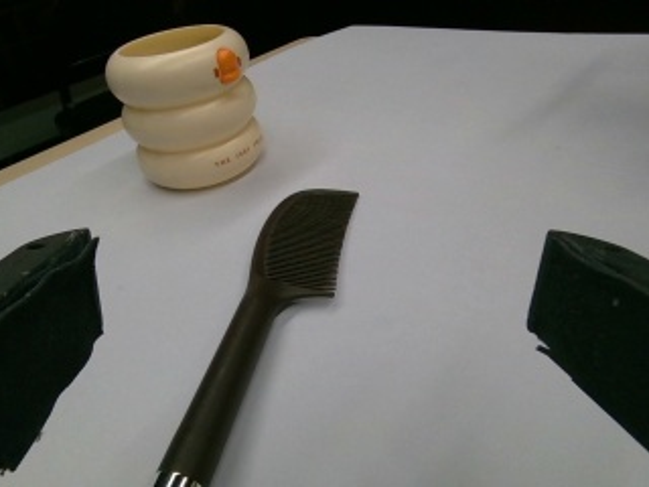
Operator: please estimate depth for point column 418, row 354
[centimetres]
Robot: 19.8 cm
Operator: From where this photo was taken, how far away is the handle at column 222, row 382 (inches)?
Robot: 6.7 in
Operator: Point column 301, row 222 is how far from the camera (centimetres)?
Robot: 27.2 cm
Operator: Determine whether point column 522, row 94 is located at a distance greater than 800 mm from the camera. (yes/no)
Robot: no
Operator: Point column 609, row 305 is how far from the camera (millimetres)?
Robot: 77 mm
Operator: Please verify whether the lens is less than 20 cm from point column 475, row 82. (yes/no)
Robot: no
